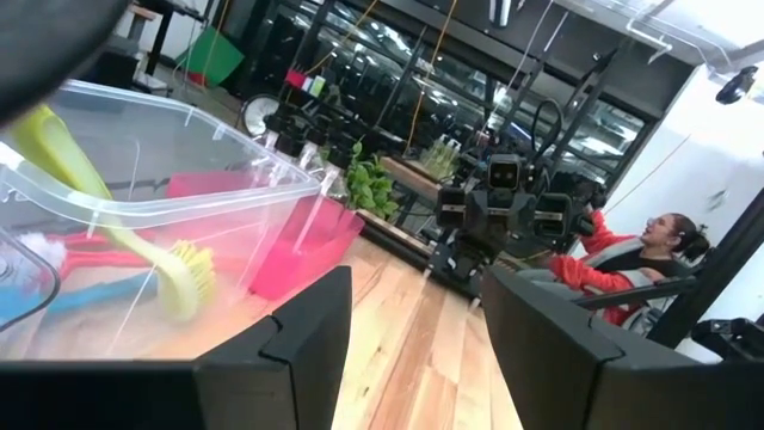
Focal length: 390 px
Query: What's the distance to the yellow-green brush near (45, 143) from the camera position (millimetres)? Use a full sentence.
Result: Seen from the camera, the yellow-green brush near (45, 143) lies at a depth of 170 mm.
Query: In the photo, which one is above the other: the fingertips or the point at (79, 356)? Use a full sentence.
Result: The fingertips appear above the point at (79, 356) in the photo.
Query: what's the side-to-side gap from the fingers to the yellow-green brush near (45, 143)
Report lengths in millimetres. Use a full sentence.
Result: Compared with the fingertips, the yellow-green brush near (45, 143) sits off to the side by 161 mm to the left.
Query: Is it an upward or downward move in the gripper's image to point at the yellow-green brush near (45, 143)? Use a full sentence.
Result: Per the wrist feed, pointing the jaws at the yellow-green brush near (45, 143) needs a move up.
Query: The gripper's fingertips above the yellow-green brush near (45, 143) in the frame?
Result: No.
